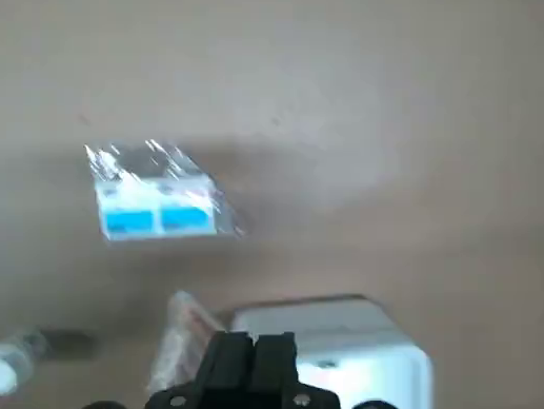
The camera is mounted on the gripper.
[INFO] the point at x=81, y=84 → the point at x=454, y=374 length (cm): 46.1
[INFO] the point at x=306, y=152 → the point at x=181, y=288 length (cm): 17.4
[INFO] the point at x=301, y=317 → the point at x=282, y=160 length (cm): 14.4
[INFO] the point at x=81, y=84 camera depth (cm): 35.7
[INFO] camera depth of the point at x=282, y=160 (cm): 37.8
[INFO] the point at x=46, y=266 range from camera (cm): 37.2
